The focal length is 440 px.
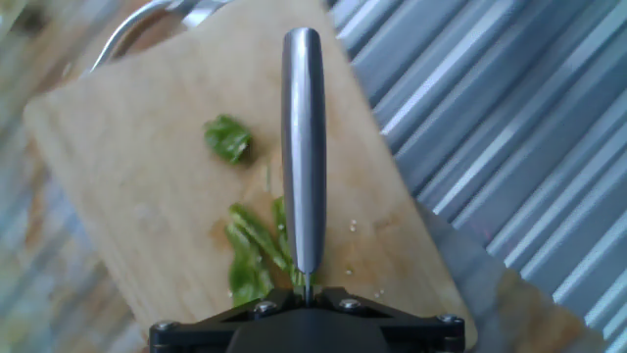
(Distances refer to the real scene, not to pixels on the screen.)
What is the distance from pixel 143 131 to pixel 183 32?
0.261 feet

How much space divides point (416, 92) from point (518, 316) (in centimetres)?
21.7

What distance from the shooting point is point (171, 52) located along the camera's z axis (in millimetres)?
330

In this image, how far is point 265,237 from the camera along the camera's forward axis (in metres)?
0.342

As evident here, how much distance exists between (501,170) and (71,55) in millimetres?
357

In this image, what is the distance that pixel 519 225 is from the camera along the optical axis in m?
0.384

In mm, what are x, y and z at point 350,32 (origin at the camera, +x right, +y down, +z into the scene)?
(27, -111, 354)

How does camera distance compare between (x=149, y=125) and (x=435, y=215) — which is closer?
(x=149, y=125)

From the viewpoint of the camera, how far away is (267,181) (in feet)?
1.129

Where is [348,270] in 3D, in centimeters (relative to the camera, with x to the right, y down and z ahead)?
(2.6, 7.9, 35.7)

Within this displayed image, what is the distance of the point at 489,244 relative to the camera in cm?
38.4

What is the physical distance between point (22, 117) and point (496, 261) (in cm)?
40.3

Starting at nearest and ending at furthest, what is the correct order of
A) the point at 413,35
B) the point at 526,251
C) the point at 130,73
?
the point at 130,73
the point at 413,35
the point at 526,251

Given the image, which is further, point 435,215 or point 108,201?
point 435,215

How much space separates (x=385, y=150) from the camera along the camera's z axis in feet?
1.143

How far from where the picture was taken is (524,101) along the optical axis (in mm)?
372

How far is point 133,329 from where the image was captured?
0.367m

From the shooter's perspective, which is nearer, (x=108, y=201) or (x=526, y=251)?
(x=108, y=201)

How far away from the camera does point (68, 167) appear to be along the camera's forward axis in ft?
1.092

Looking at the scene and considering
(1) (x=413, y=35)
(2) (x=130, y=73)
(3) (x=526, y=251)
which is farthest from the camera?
(3) (x=526, y=251)

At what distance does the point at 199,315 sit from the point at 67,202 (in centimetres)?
13.7

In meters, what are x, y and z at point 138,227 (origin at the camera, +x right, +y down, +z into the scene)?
(-0.137, 0.043, 0.341)

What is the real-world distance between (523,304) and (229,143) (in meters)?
0.290
